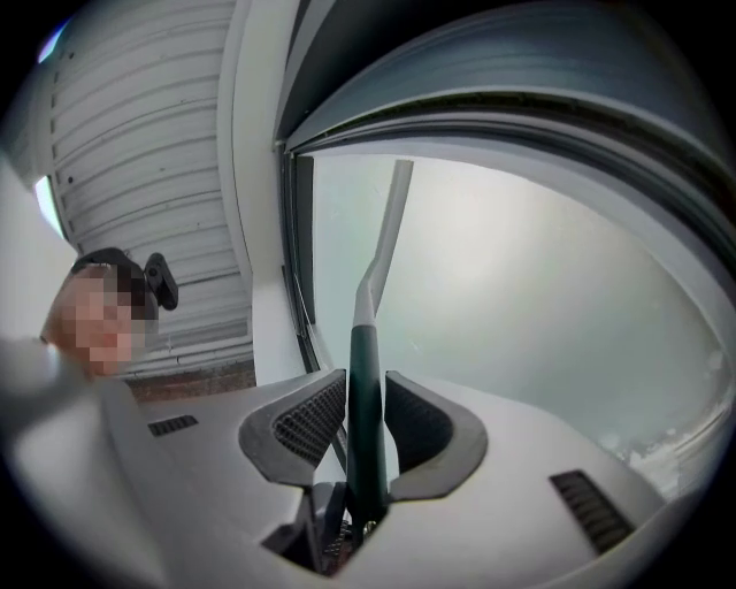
camera to the handle at [366, 369] distance pls
[cm] 10.1 centimeters
Give me the difference in range between pixel [246, 337] and pixel [363, 421], the first being farther. [cm] 149.3 centimeters
State how much farther from the camera pixel [235, 341] is than pixel [297, 235]. [cm] 95.2 centimeters
depth check: pixel [221, 270] beyond pixel [296, 358]? yes
